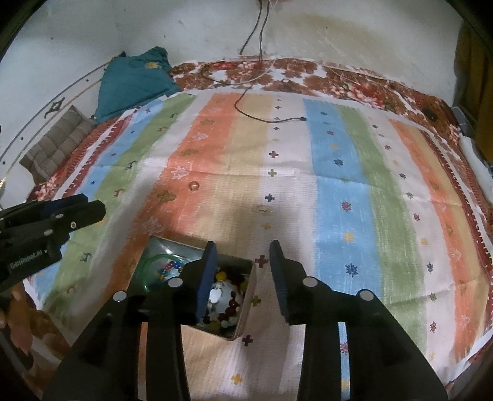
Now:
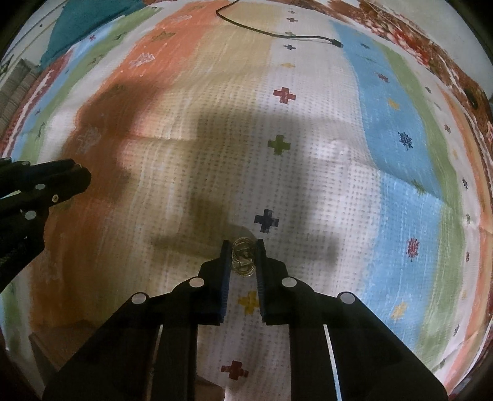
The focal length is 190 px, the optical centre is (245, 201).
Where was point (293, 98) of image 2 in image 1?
[277, 155]
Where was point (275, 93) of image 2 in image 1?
[269, 154]
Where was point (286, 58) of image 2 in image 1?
[275, 135]
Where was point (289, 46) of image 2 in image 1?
[276, 128]
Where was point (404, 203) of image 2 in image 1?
[335, 187]
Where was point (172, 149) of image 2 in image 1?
[229, 177]
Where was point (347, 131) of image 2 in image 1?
[302, 164]
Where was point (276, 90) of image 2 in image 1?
[270, 153]
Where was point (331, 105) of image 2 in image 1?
[295, 155]
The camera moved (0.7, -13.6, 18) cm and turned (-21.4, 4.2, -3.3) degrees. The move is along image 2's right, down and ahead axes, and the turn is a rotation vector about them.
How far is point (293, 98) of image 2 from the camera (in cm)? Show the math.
Match in image 1: (277, 155)
Lens distortion: too large to triangulate
Depth by eye ≈ 14.8 cm
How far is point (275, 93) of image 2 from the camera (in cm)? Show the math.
Match in image 1: (269, 154)
Lens distortion: too large to triangulate
Depth by eye ≈ 14.8 cm
